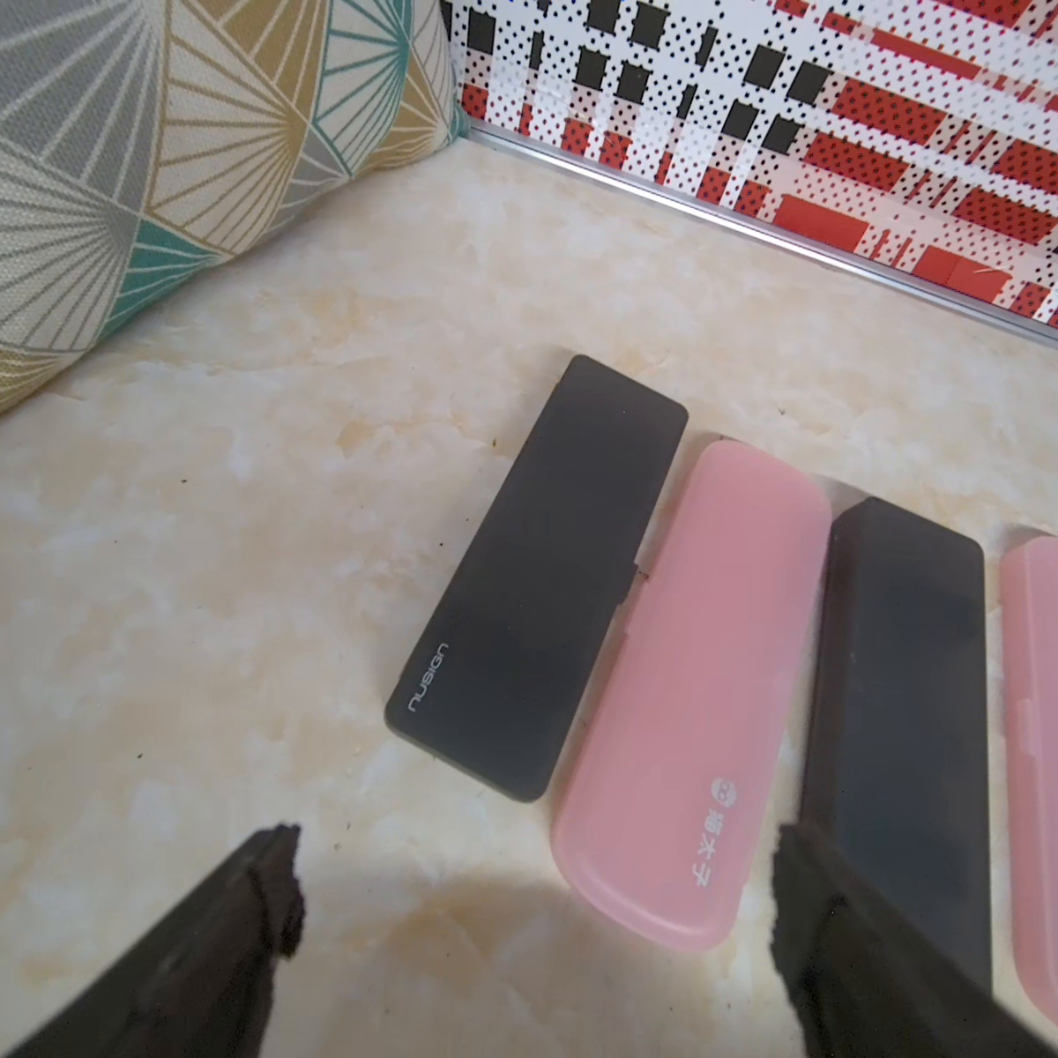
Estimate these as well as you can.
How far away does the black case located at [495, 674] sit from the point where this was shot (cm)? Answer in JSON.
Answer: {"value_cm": 23.5}
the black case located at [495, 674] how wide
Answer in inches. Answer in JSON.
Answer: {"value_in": 2.7}
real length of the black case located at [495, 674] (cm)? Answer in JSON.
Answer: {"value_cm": 19.0}
